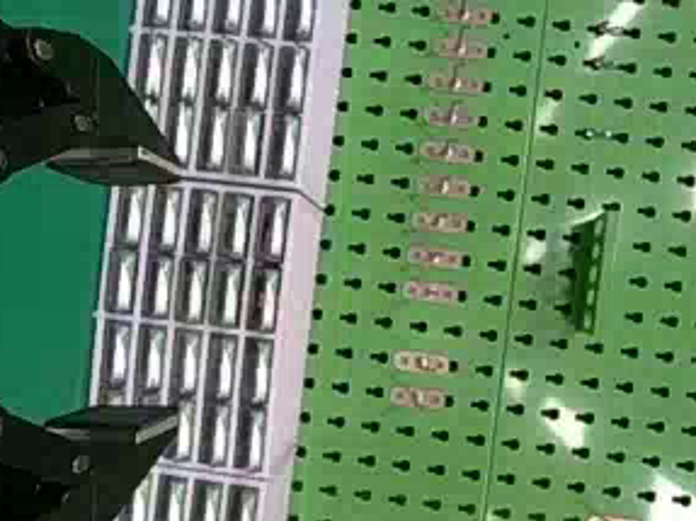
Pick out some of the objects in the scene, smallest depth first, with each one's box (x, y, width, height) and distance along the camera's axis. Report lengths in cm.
- silver metal block: [218, 196, 34, 63], 58.6 cm
- silver metal block: [211, 262, 32, 68], 58.7 cm
- silver metal block: [257, 199, 32, 63], 58.8 cm
- silver metal block: [230, 109, 34, 65], 59.0 cm
- silver metal block: [276, 46, 32, 68], 59.0 cm
- silver metal block: [177, 259, 32, 66], 59.1 cm
- silver metal block: [184, 189, 34, 65], 59.3 cm
- silver metal block: [267, 114, 34, 65], 59.4 cm
- silver metal block: [240, 44, 34, 65], 59.4 cm
- silver metal block: [150, 189, 32, 61], 59.5 cm
- silver metal block: [107, 250, 31, 63], 59.5 cm
- silver metal block: [143, 254, 32, 63], 59.6 cm
- silver metal block: [114, 187, 32, 60], 59.7 cm
- silver metal block: [170, 330, 34, 67], 59.9 cm
- silver metal block: [136, 327, 31, 66], 60.1 cm

